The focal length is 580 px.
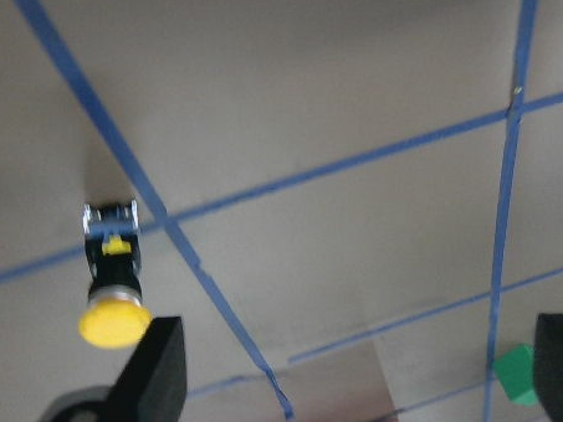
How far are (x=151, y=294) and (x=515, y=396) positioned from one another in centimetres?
45.9

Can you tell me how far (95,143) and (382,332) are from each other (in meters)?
0.352

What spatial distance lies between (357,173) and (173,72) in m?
0.143

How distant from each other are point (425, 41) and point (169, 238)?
0.682 ft

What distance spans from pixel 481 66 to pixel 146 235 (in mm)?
235

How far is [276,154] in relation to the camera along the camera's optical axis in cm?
35.4

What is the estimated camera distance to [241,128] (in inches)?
13.11

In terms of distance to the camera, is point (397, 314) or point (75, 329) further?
point (397, 314)

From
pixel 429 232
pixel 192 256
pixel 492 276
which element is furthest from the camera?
pixel 492 276

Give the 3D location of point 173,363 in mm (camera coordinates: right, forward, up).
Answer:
(-25, 137, -35)

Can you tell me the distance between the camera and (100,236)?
1.160 ft

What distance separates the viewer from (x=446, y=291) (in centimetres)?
52.9

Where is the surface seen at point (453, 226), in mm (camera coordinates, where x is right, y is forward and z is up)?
(135, 451, -12)

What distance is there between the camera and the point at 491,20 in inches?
12.04

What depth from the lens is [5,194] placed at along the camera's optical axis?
13.26 inches

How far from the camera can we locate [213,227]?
0.395 m

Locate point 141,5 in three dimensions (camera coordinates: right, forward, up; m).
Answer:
(-0.064, 0.265, 0.094)

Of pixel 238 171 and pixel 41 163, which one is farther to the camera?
pixel 238 171

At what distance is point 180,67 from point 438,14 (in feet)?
0.448

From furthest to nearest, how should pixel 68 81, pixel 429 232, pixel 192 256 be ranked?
pixel 429 232 → pixel 192 256 → pixel 68 81

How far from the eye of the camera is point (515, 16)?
1.006 ft

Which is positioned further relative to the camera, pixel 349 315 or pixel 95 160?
pixel 349 315

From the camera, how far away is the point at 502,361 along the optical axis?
0.683 metres
